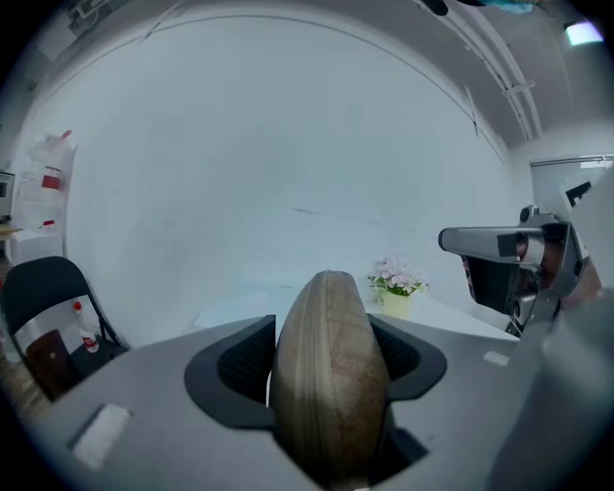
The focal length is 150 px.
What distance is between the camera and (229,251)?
17.23 inches

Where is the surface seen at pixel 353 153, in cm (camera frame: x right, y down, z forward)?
(16.0, -32.5, 47.1)

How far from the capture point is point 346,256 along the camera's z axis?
1.686ft

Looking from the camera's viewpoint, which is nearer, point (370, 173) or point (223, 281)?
point (223, 281)

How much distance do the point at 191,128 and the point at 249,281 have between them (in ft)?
1.77

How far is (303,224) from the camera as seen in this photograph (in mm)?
472

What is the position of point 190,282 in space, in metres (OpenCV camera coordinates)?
(-0.375, 0.118, 0.422)

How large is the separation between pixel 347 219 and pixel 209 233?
1.439ft

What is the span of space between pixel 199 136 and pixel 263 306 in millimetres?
544

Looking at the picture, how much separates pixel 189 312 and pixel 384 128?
997 millimetres

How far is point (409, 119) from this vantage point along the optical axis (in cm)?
49.3

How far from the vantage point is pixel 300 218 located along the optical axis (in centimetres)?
46.8

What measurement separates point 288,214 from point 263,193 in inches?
3.91

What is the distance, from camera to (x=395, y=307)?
0.47m

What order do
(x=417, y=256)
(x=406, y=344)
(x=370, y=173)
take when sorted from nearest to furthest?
1. (x=406, y=344)
2. (x=370, y=173)
3. (x=417, y=256)

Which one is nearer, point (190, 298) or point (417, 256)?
point (190, 298)

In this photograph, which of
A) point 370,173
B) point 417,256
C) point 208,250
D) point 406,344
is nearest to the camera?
point 406,344

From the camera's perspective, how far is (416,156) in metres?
0.52

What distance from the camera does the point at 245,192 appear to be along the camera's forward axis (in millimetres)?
426

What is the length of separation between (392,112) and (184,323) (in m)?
1.17

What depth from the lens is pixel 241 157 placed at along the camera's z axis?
0.41 m

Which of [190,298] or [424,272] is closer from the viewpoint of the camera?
[190,298]

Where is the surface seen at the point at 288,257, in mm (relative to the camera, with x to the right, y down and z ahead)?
(-57, 36, 476)
